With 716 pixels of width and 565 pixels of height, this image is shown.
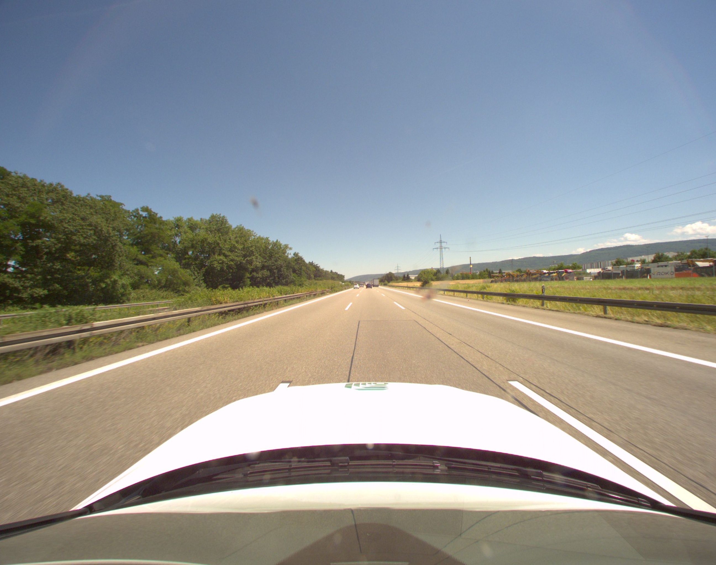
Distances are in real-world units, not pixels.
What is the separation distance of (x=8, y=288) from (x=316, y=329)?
35.4 metres

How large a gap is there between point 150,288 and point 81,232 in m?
17.0

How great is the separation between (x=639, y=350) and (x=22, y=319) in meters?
13.9

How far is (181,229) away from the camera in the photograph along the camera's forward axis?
64.4 m

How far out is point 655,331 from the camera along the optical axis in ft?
25.4

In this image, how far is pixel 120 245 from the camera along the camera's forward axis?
99.5 ft

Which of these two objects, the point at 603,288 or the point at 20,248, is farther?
the point at 20,248

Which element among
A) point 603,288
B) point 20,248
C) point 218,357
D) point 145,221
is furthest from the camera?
point 145,221

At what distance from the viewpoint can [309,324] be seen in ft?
33.7

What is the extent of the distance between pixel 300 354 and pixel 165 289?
4842 cm

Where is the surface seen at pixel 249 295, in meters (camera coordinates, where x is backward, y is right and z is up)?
(-14.50, -6.17, -0.80)

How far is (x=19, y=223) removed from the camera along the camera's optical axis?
940 inches

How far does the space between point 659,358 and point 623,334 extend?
266cm

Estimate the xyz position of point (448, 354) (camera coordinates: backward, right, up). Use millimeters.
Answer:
(-5768, 1846, -1568)

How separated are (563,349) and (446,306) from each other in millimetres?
10729

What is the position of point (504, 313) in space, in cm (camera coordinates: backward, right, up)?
(-1260, 665, -152)

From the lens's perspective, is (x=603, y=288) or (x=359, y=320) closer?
(x=359, y=320)

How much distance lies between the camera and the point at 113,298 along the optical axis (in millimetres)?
33496

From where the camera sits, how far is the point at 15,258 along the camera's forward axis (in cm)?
2381

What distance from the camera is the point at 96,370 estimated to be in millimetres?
4930

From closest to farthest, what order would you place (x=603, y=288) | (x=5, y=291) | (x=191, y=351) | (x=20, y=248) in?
1. (x=191, y=351)
2. (x=603, y=288)
3. (x=20, y=248)
4. (x=5, y=291)

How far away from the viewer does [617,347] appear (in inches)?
237

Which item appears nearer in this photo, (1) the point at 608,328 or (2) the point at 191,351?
(2) the point at 191,351
